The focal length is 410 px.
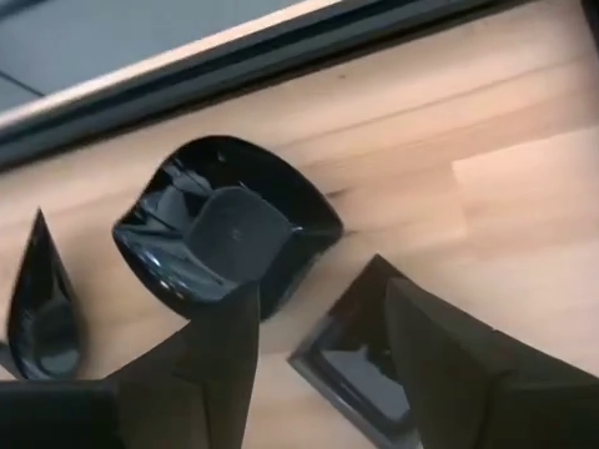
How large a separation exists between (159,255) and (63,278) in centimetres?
6.4

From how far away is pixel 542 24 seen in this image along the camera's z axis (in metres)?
0.185

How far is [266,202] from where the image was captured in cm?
19.7

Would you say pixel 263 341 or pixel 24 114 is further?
pixel 24 114

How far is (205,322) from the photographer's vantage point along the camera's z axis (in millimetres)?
76

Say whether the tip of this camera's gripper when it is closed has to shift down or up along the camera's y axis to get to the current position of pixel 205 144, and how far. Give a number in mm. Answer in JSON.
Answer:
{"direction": "up", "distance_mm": 58}

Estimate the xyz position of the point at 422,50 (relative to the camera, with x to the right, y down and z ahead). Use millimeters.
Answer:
(58, -83, 195)

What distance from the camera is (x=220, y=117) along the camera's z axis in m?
0.214

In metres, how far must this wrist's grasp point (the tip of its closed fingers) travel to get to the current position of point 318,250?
0.082

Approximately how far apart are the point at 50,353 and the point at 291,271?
0.145 m

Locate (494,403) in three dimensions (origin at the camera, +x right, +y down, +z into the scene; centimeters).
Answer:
(3.0, 2.7, 6.2)

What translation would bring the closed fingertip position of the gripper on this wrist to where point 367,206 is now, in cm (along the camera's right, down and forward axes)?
(2.4, -2.8, 8.3)

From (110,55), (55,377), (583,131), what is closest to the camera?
(583,131)

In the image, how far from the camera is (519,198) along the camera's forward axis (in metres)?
0.178

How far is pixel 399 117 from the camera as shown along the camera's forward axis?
0.636ft

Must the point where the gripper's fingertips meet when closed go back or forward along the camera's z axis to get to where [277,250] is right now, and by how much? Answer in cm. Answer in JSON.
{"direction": "forward", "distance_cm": 8.7}

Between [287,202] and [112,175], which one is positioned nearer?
[287,202]

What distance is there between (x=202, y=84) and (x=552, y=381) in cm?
18.7

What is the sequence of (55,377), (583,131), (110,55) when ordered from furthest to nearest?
(110,55)
(55,377)
(583,131)

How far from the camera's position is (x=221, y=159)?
0.195m

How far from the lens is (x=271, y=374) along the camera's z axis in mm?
195

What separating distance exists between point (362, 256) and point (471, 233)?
0.049m

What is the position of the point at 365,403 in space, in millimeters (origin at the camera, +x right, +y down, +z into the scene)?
(28, 78, 177)

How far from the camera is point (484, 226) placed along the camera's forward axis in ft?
0.591

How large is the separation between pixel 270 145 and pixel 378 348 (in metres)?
0.111

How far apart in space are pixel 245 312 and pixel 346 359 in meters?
0.110

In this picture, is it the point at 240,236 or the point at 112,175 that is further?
the point at 112,175
